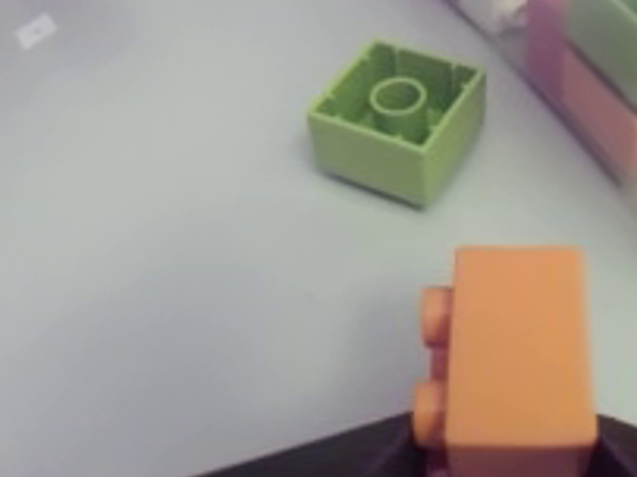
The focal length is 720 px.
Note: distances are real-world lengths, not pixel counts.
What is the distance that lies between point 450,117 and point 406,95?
0.016m

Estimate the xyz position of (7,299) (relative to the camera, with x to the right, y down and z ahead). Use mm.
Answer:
(-84, 16, 178)

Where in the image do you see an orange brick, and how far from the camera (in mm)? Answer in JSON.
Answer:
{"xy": [522, 368], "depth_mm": 87}

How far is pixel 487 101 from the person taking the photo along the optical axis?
191 millimetres

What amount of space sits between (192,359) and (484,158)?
0.287 ft

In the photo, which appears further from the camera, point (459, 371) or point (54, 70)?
point (54, 70)

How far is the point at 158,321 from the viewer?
0.165m

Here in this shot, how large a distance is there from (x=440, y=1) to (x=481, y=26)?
26 millimetres

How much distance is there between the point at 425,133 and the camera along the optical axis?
0.169 m

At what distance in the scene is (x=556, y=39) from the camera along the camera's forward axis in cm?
16.0

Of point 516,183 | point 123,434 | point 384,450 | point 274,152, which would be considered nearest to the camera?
point 384,450

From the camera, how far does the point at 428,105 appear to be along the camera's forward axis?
0.582 feet

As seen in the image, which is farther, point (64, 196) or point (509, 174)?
point (64, 196)

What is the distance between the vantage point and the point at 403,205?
17.3 cm

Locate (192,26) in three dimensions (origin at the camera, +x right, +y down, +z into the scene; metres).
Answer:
(-0.046, -0.072, 0.239)

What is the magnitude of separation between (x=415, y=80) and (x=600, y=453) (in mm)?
113

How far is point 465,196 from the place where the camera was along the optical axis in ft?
0.561

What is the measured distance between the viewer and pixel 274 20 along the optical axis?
0.231 meters
